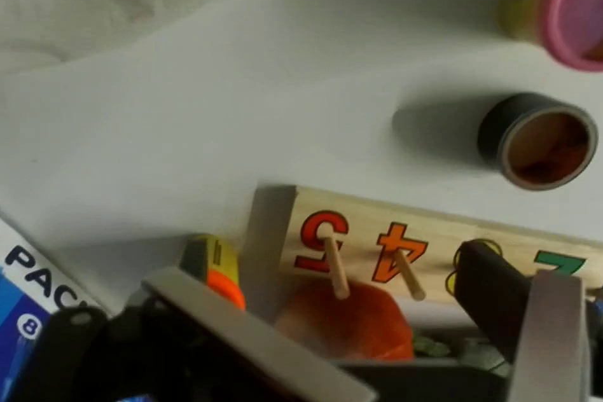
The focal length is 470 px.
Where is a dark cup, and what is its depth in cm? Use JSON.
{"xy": [539, 144], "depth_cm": 24.1}
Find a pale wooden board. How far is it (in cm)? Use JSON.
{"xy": [437, 240], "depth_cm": 26.3}
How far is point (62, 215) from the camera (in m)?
0.279
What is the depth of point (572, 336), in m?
0.088
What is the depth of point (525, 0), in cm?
19.8
